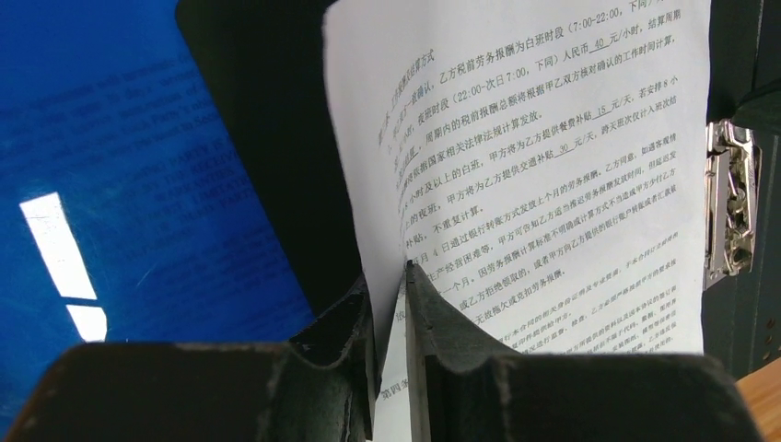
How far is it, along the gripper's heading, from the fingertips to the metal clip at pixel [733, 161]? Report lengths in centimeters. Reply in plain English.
The approach depth from the fingertips to the metal clip at pixel [733, 161] is about 7.7 cm.
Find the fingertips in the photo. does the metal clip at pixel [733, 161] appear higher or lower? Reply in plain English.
In the photo, the metal clip at pixel [733, 161] appears higher than the fingertips.
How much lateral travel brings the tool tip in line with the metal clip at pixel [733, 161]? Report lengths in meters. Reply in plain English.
The side offset from the fingertips to the metal clip at pixel [733, 161] works out to 0.179 m to the right.
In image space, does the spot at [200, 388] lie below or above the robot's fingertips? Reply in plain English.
In the frame, the spot at [200, 388] is below the robot's fingertips.
